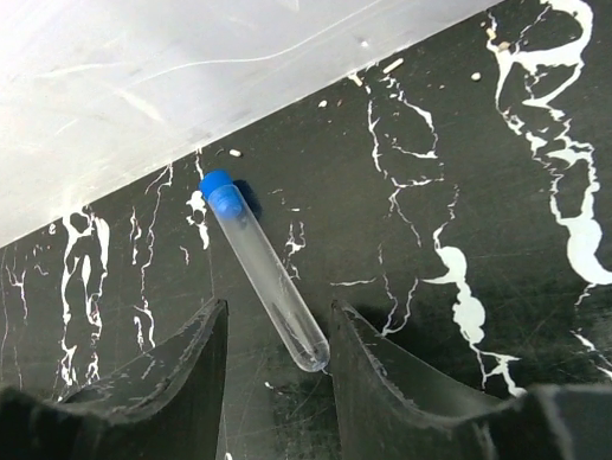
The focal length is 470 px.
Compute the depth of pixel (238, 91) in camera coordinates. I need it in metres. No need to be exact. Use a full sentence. The camera is separated from pixel (238, 91) by 0.17m.
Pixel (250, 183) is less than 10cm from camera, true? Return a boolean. False
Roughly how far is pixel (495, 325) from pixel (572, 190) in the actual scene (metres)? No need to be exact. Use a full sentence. As the crow flies, pixel (495, 325) to pixel (572, 190) is 0.04m.
